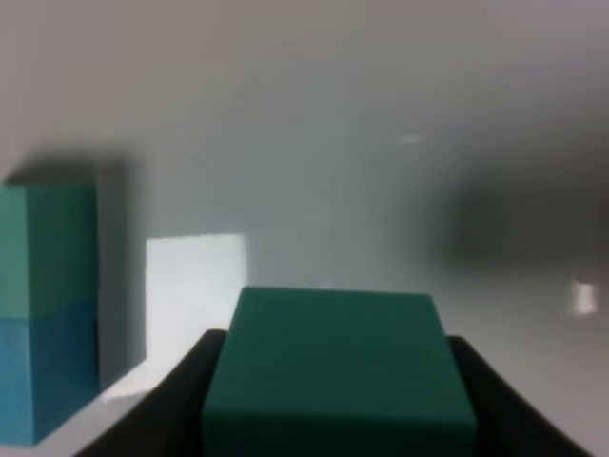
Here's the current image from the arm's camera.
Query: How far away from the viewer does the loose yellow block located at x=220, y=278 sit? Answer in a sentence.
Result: I can't tell, because I don't see any loose yellow block.
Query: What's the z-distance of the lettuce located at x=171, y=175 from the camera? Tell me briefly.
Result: I can't tell, because I don't see any lettuce.
Query: i need the depth for the spot at x=239, y=272
Answer in a sentence.
Result: The camera is separated from the spot at x=239, y=272 by 20.9 cm.
